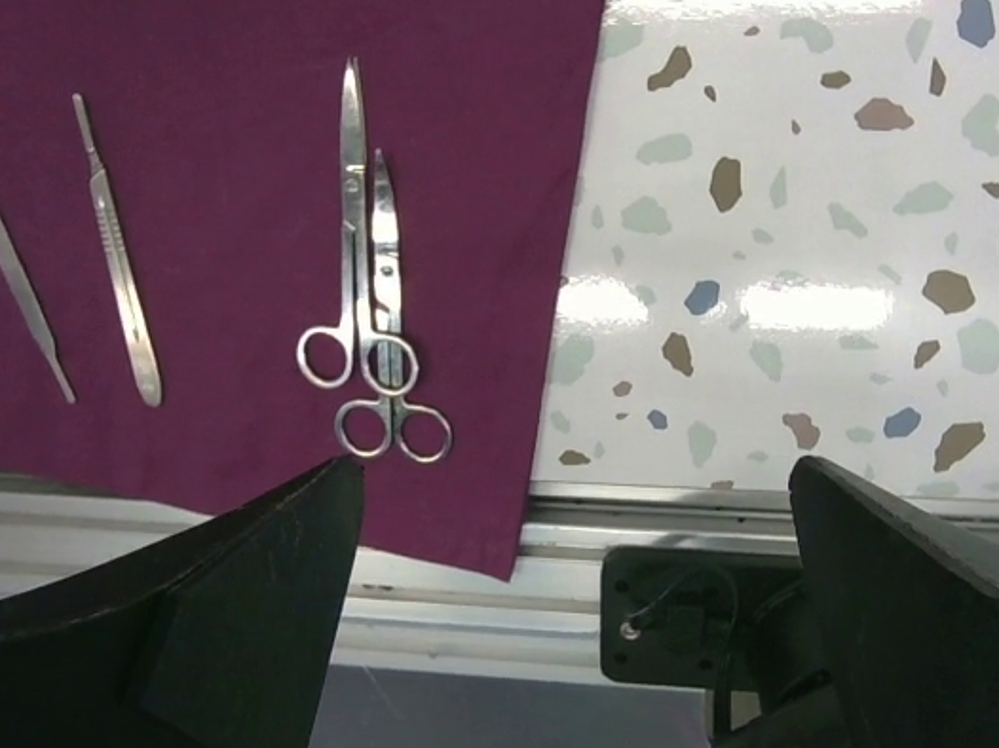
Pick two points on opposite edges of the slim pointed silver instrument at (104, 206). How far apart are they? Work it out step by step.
Actual size ≈ 13.6 cm
Edge pixels: (76, 93), (153, 404)
Apparent size = √((153 - 76)² + (404 - 93)²) = 320 px
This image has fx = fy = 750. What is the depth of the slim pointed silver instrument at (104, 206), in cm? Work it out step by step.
Distance = focal length · actual size / apparent size = 750 · 13.6 / 320 = 31.9 cm
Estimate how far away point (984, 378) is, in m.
0.304
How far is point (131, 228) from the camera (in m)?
0.321
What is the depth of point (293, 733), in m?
0.114
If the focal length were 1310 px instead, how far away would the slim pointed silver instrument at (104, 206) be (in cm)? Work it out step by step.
Distance = focal length · actual size / apparent size = 1310 · 13.6 / 320 = 55.7 cm
